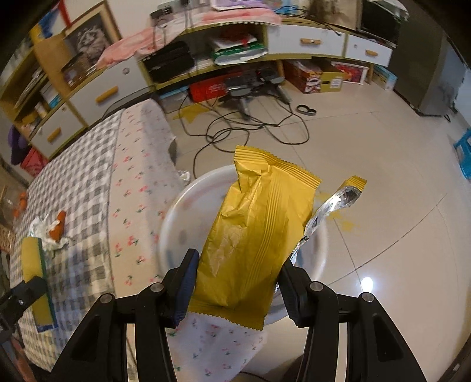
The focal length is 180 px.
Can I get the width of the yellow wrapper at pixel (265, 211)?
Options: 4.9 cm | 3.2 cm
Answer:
4.9 cm
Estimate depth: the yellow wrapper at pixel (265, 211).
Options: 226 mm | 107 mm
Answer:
107 mm
